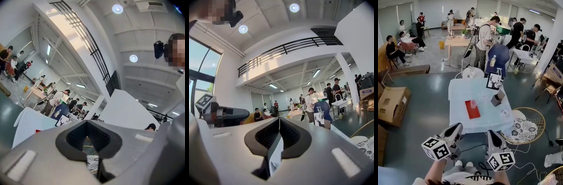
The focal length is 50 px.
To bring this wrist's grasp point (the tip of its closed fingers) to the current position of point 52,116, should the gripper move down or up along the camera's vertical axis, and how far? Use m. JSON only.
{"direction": "down", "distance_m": 0.590}

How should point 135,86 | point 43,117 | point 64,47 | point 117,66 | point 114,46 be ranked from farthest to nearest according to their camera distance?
point 135,86, point 117,66, point 114,46, point 64,47, point 43,117

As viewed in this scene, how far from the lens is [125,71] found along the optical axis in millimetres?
4544

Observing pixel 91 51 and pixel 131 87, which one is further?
pixel 131 87

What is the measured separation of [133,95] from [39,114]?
7.047 m

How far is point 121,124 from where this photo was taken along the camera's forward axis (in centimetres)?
249.4

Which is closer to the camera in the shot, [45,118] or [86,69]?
[45,118]

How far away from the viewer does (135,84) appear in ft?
15.832

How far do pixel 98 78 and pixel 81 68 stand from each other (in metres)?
1.003

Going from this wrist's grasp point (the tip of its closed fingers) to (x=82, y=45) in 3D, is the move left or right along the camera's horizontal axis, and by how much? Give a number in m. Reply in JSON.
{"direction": "left", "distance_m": 0.311}

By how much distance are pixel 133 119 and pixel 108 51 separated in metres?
4.141

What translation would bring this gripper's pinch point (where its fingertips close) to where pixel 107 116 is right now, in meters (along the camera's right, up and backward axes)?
(0.899, -1.352, -2.987)

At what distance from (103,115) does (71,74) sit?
3571 millimetres

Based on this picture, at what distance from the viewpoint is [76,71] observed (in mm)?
3077

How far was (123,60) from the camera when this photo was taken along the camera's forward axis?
3.765 metres

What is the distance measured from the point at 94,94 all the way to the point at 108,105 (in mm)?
1263

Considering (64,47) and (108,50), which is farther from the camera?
(108,50)

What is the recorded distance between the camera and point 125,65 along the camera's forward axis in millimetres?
4068

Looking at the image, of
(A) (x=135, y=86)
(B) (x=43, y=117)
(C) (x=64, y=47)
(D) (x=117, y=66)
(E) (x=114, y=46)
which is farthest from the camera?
(A) (x=135, y=86)

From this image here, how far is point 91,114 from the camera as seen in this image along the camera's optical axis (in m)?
2.782

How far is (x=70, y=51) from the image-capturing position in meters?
1.895

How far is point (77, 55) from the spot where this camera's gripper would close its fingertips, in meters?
2.064

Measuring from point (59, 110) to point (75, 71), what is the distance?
8.272 feet

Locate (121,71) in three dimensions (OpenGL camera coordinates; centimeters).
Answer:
(251.2, 177.3, -424.9)

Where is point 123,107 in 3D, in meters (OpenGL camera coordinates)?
(1.836, -0.861, -3.041)

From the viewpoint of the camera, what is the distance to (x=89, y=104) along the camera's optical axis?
5.130 m

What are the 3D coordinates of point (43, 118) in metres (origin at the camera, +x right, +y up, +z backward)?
(-0.619, -0.337, -0.497)
